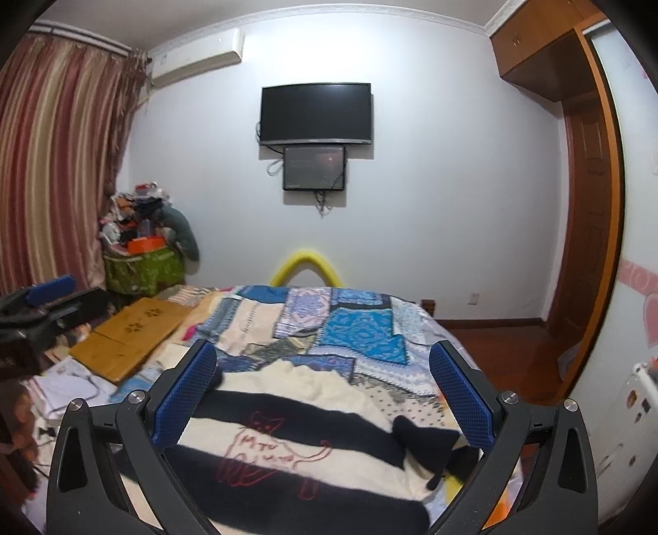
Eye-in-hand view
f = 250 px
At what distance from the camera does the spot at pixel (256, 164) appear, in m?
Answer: 1.592 m.
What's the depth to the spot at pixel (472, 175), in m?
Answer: 1.447 m.
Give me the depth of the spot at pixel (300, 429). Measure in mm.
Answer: 357 mm.
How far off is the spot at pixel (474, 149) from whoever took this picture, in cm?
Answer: 138.8 cm.
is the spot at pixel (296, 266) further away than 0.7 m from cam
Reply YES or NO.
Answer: YES.
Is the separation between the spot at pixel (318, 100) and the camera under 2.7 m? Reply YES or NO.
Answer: YES.
